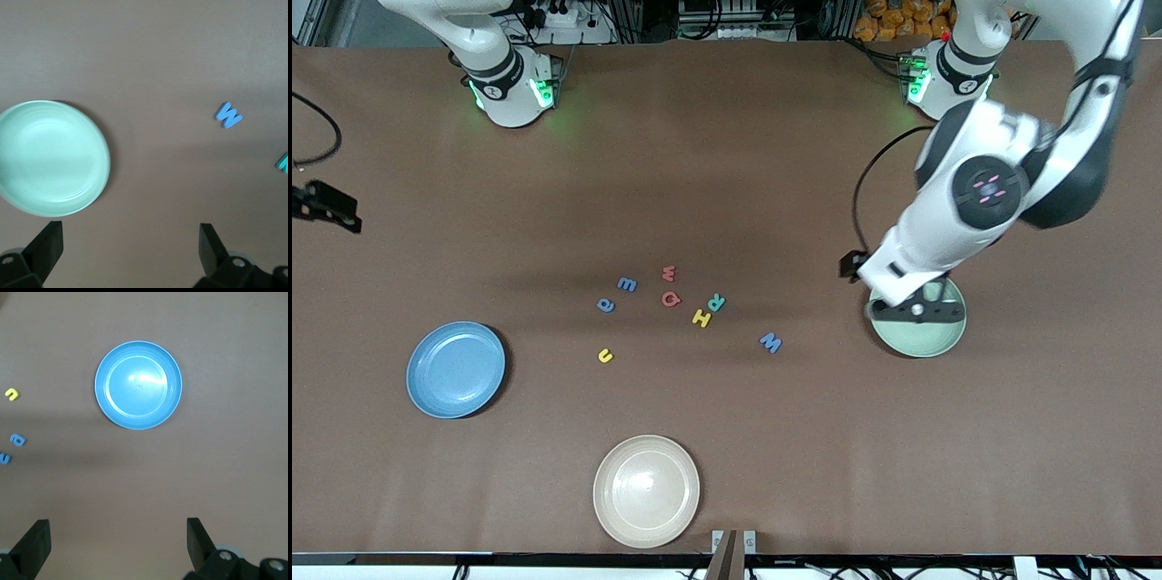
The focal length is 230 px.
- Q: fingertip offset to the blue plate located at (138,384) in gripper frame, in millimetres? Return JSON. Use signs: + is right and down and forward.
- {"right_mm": 25, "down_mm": -137, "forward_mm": 397}
